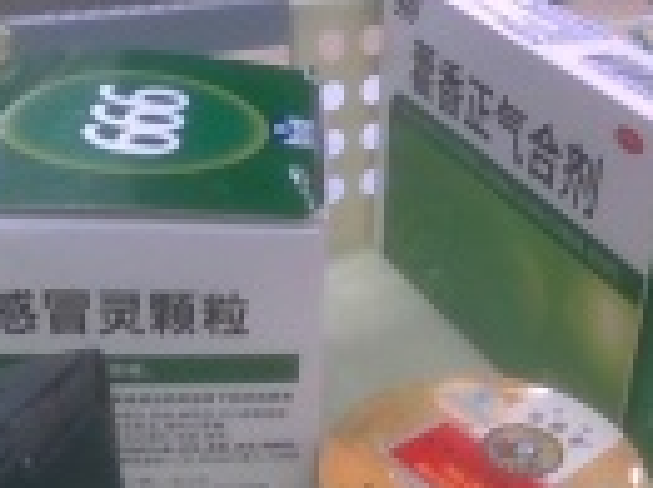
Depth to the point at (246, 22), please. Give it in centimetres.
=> 32.0
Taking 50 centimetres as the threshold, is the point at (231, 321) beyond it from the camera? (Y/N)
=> N.
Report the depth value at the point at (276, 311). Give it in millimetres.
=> 216
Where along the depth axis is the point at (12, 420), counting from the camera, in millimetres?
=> 83
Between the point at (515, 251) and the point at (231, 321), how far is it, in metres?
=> 0.093
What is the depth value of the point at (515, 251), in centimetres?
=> 28.0
